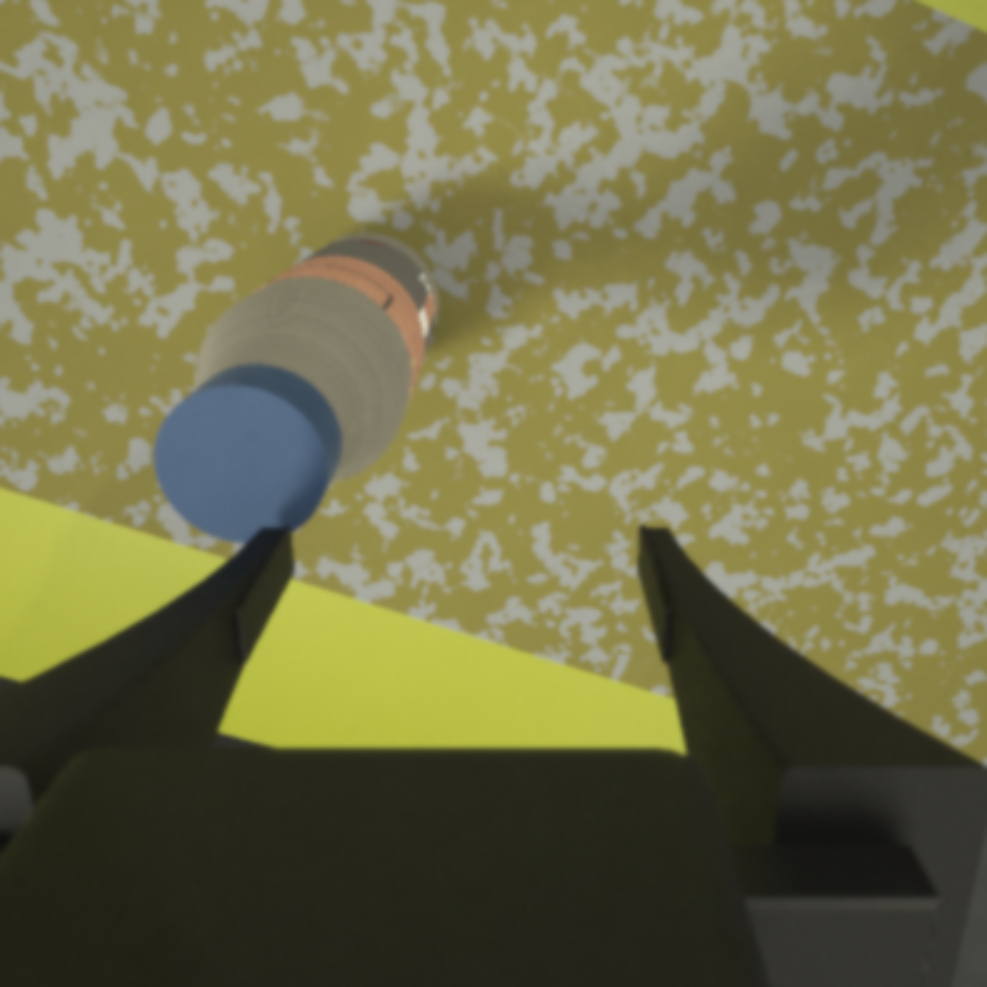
Determine whether the bottle seen at (296,388) is positioned to the right of the gripper in the frame. True or false?
False.
Determine whether the point at (68,518) is positioned to the right of the gripper in the frame. True or false?
False.
Advance the TCP 6.9 centimetres along its approach direction: would it remain short of the point at (68,518)? True or false?
True.
